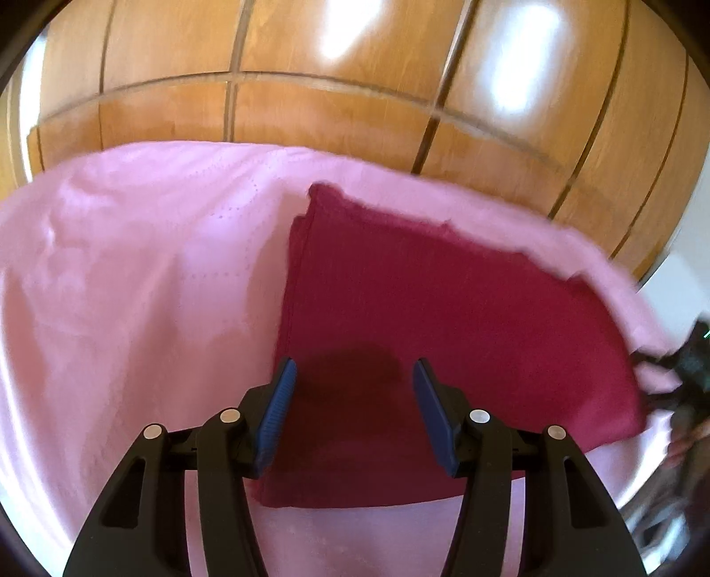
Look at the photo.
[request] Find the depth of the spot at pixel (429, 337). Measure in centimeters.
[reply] Close to 17.5 centimeters.
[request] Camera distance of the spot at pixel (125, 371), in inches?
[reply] It's roughly 4.7 inches from the lens.
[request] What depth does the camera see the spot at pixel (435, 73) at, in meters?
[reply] Its depth is about 0.363 meters.
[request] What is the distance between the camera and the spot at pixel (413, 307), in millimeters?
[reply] The depth is 184 millimeters.
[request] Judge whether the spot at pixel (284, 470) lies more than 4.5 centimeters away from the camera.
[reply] yes
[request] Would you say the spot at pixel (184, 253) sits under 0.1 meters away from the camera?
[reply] no
